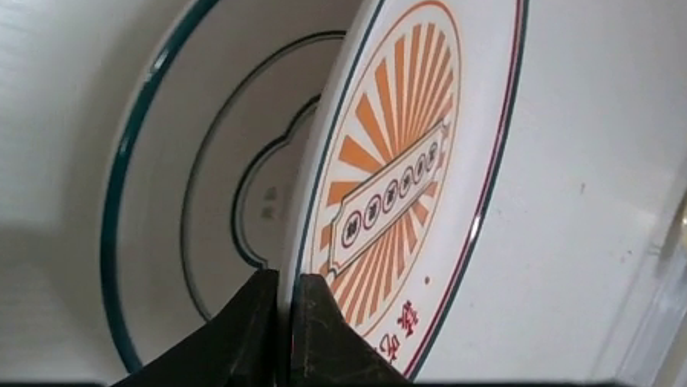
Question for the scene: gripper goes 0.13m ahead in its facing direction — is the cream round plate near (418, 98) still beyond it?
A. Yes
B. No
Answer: B.
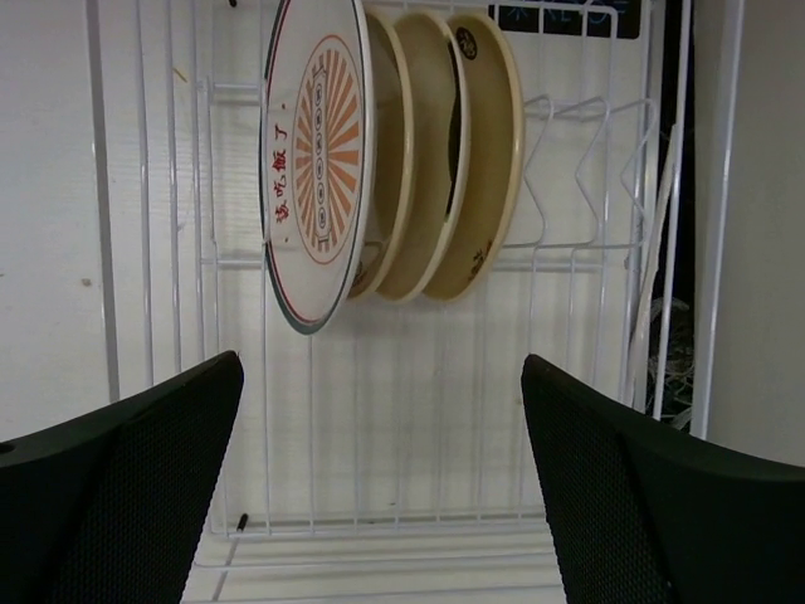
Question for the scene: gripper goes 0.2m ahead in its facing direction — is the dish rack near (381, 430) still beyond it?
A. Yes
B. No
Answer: B.
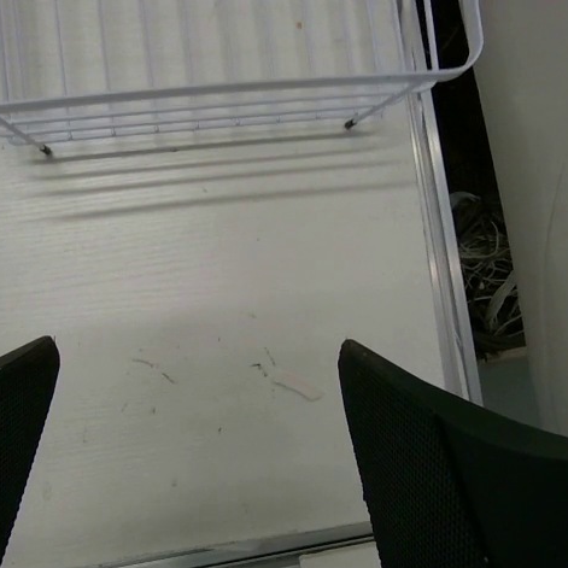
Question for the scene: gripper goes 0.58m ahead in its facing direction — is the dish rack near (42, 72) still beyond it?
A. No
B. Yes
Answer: A.
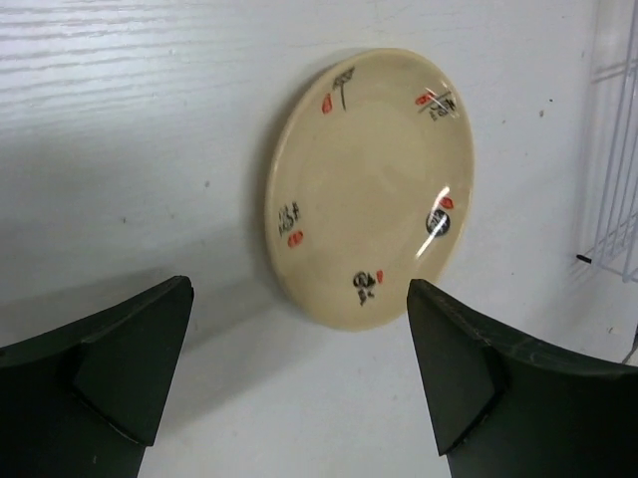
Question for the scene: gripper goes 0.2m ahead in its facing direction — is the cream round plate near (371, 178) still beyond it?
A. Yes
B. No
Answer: B.
